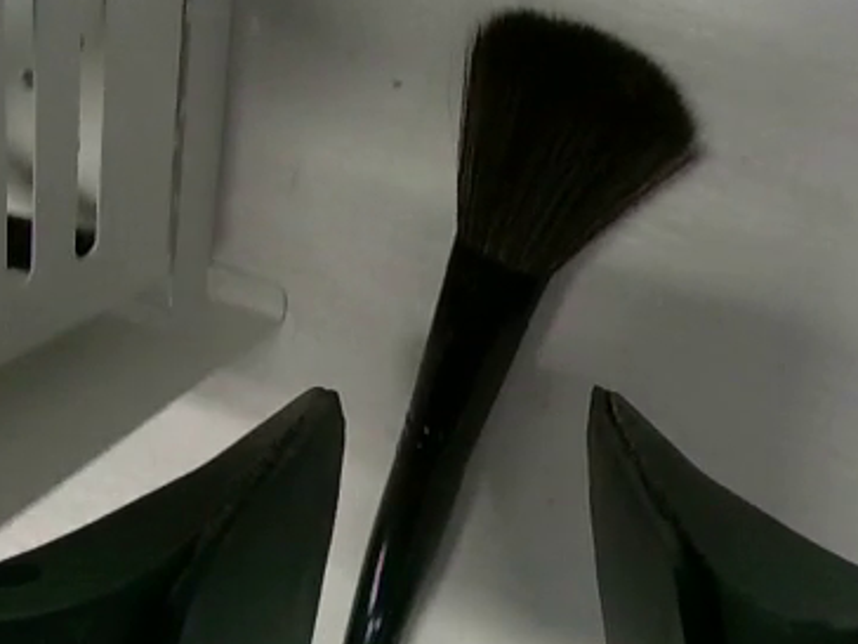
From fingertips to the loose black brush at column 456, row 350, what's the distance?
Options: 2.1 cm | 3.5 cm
2.1 cm
